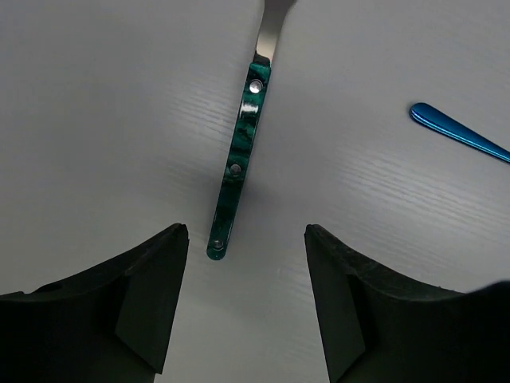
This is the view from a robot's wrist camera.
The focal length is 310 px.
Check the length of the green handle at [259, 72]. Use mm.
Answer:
Approx. 118 mm.
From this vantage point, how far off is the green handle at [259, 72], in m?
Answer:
Approx. 0.166 m.
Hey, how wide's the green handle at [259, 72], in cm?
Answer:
Approx. 1.2 cm.
